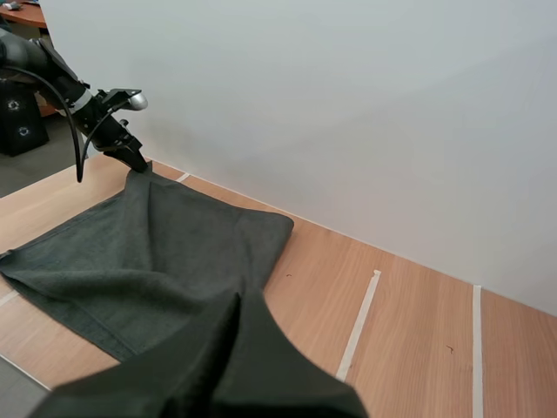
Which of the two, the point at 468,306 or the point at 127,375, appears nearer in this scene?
the point at 127,375

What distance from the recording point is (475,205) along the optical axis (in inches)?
19.92

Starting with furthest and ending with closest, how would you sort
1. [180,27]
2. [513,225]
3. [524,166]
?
[180,27] → [513,225] → [524,166]

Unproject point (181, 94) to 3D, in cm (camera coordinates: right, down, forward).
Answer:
(-19.2, -22.4, 64.1)

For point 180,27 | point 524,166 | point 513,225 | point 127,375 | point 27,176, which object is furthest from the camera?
point 27,176

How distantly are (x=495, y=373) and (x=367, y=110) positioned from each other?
1.335ft

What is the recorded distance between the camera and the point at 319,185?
0.613 metres

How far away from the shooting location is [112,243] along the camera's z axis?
556 millimetres

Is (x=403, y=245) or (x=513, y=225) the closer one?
(x=513, y=225)

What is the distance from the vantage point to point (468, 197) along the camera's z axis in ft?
1.654

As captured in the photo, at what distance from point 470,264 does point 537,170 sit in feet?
0.615

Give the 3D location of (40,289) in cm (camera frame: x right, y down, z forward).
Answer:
(-34.1, 11.0, 47.1)

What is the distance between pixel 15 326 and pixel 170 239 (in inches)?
9.19

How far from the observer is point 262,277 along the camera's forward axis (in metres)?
0.535

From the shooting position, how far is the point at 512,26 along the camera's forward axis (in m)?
0.381

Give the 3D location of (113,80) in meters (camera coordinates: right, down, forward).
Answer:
(-0.353, -0.275, 0.700)

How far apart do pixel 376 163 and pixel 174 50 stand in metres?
0.404

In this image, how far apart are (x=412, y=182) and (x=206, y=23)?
1.366ft

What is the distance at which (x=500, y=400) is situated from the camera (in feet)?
1.388

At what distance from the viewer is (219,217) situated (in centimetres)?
63.9

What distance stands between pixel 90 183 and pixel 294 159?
41.9 centimetres

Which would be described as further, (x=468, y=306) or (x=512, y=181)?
(x=468, y=306)

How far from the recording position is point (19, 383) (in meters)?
0.378
